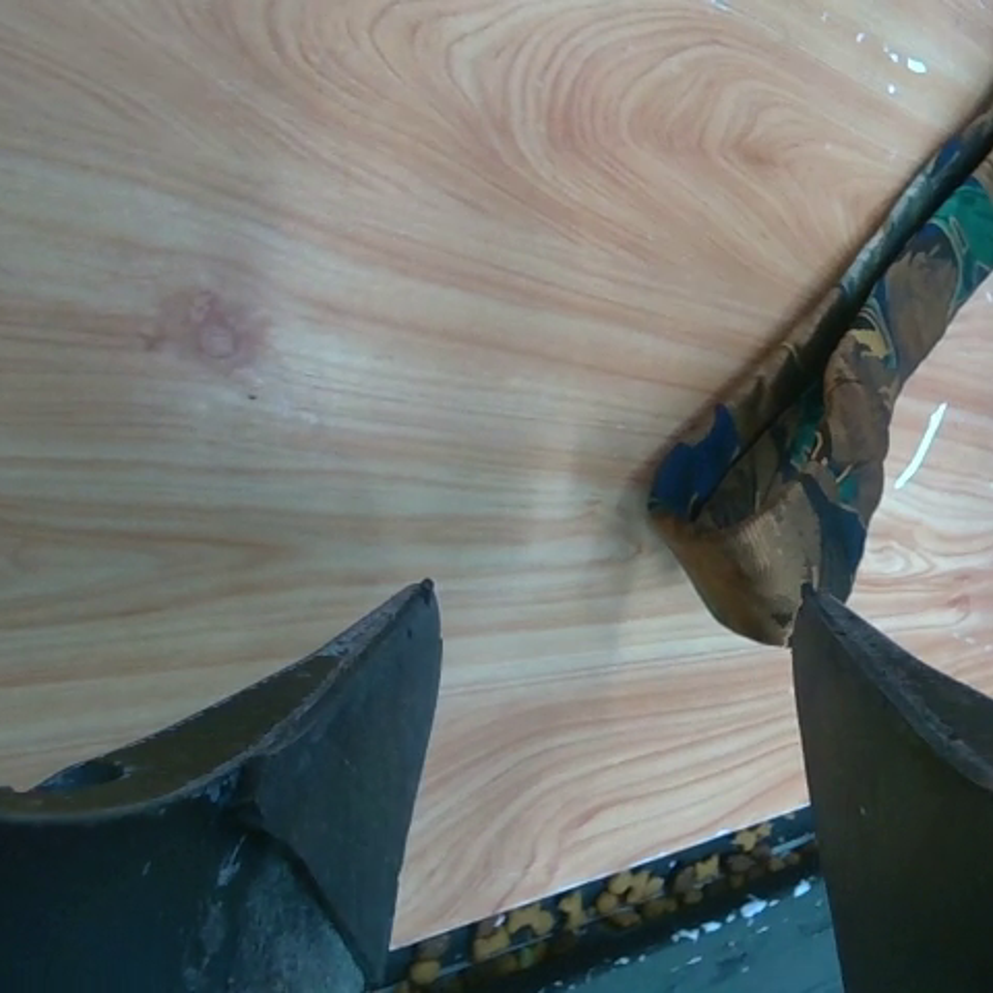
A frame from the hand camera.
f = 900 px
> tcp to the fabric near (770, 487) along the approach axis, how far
1.5 in
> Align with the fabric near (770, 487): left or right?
right
